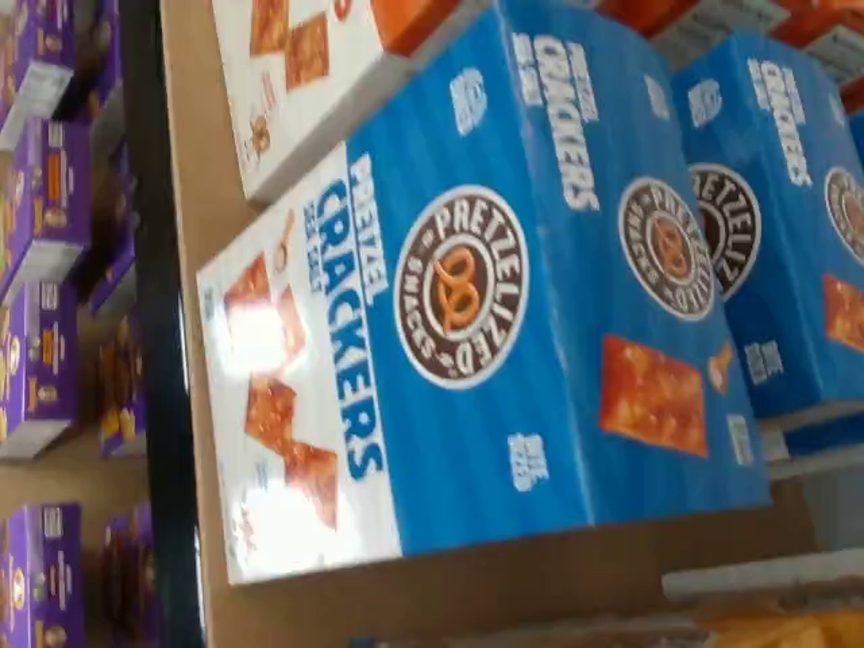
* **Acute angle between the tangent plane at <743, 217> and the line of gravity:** 4°
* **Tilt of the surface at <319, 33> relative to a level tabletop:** 89°
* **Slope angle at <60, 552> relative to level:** 2°
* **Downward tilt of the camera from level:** 49°
